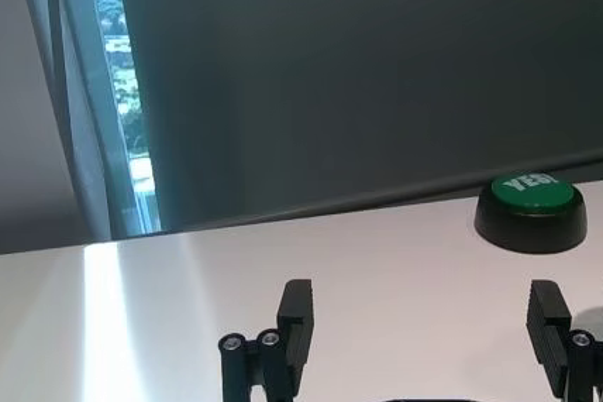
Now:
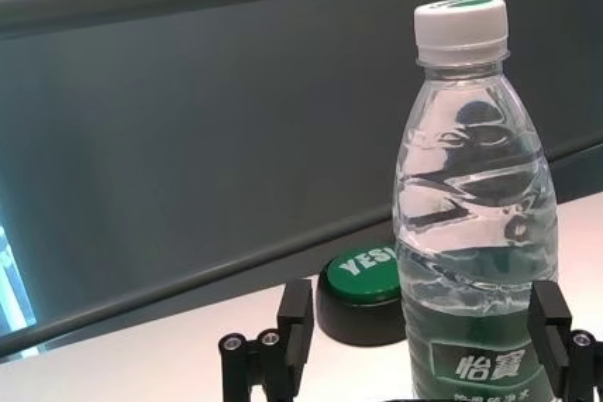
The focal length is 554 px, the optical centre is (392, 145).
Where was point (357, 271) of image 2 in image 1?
[522, 188]
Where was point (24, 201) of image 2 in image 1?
[169, 122]
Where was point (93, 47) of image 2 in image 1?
out of view
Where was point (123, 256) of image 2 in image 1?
[243, 185]
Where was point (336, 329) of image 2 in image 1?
[498, 234]
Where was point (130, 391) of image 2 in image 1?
[320, 260]
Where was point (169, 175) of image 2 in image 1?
[294, 116]
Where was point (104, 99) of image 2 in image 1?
[249, 38]
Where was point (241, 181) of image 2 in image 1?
[355, 131]
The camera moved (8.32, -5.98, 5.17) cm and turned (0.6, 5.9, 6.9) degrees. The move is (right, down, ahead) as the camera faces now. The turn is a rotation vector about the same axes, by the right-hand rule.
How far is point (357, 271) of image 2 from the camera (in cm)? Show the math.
Same point in image 1: (522, 188)
Lens distortion: small
Without the rotation = (522, 188) rotated by (-0.6, -5.9, -6.9) degrees = (468, 181)
Disparity in x = 468 - 357 = 111 px
Pixels from centre = 468 - 392 = 76 px
Depth = (focal length × move right - pixels from centre × move ahead) / disparity = (554 × 8.32 - 76 × 5.17) / 111 = (4609.28 - 392.92) / 111 = 4216.36 / 111 = 38.0 cm
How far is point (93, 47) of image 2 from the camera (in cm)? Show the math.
Same point in image 1: out of view, so can't triangulate
Estimated depth ≈ 76.8 cm
